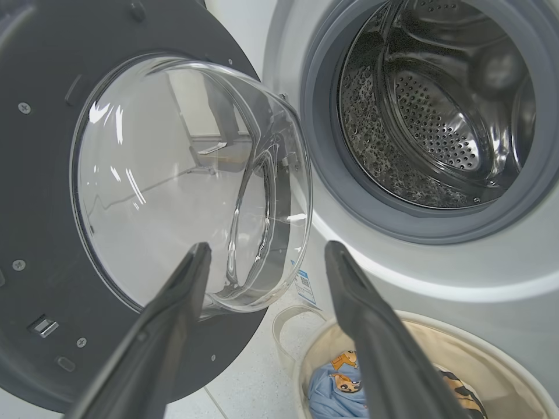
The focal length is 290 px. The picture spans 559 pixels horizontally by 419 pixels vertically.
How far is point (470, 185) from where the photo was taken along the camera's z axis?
0.675 metres

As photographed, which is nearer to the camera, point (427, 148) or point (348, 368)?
point (348, 368)

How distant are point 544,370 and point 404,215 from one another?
0.246m

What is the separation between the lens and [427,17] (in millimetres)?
545

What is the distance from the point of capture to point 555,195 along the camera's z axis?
0.271 meters

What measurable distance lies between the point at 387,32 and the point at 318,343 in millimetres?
607

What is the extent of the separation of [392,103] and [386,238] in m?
0.371

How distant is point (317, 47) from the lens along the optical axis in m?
0.388

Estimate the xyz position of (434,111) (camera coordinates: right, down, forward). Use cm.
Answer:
(34.3, -21.9, 64.6)

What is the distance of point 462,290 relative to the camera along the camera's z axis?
0.391 m

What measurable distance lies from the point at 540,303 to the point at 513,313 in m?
0.035

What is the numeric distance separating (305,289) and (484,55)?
595 millimetres

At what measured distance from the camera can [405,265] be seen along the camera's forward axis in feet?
1.493

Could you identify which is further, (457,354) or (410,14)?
(410,14)

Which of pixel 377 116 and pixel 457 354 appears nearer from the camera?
pixel 457 354

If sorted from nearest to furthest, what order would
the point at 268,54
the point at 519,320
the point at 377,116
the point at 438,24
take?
1. the point at 519,320
2. the point at 268,54
3. the point at 438,24
4. the point at 377,116

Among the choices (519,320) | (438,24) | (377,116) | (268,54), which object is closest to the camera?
(519,320)

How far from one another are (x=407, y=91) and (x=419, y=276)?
429 mm

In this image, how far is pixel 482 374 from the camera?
0.373 meters

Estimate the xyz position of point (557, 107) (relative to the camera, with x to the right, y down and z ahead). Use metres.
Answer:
(0.232, -0.085, 0.238)

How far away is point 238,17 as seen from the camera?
1.459ft

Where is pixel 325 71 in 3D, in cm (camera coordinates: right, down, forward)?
(6.5, -19.9, 41.3)

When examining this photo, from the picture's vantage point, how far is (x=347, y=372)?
398 mm
